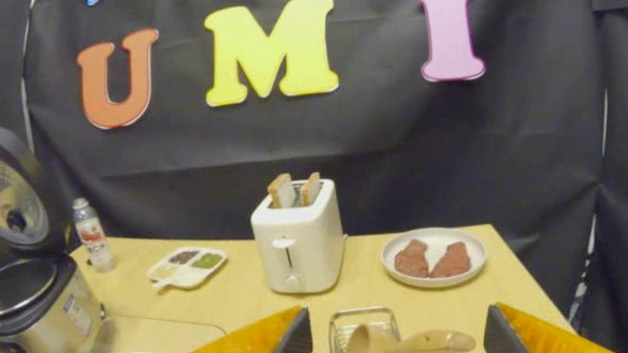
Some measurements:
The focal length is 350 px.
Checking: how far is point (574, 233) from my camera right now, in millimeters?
About 802 mm
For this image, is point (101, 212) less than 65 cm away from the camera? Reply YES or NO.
NO
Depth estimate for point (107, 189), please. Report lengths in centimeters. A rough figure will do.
About 95 cm
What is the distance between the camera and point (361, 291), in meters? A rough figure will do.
About 0.56 m
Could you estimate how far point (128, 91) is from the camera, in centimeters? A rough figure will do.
About 89 cm
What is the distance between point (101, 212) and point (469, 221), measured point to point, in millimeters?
About 1131 mm
